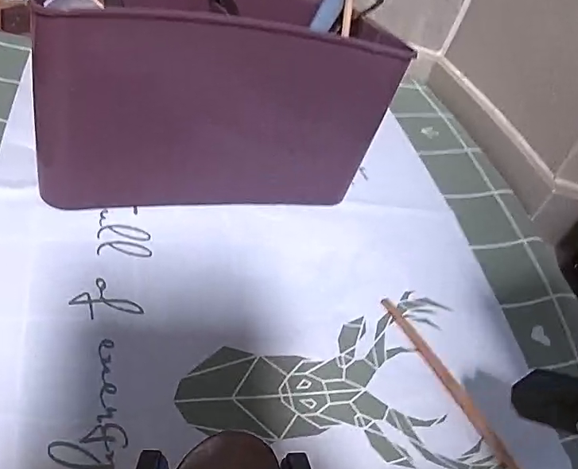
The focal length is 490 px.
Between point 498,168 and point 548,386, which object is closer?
point 548,386

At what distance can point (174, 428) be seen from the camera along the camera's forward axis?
171mm

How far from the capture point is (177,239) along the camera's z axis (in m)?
0.244

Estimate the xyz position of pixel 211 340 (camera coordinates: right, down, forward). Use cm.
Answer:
(-3.4, 4.6, 20.7)

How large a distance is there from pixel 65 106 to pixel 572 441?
0.318m

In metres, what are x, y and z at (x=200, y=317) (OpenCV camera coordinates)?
(-0.039, 0.037, 0.214)

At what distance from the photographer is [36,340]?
178 mm

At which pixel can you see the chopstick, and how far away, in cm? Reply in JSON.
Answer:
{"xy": [467, 408], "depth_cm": 22.7}

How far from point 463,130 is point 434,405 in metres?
0.277

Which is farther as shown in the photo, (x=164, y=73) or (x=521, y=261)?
(x=521, y=261)

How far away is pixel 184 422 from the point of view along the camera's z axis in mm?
175

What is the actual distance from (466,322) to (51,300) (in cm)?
22.4

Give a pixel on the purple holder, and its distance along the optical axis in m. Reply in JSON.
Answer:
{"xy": [211, 117], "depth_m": 0.227}

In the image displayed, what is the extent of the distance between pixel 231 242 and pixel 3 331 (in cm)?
12.3

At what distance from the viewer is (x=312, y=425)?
0.192 metres

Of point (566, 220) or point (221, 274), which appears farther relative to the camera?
point (566, 220)

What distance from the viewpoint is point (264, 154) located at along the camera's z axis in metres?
0.257

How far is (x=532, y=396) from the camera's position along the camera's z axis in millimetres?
181

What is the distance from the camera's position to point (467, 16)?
17.41 inches
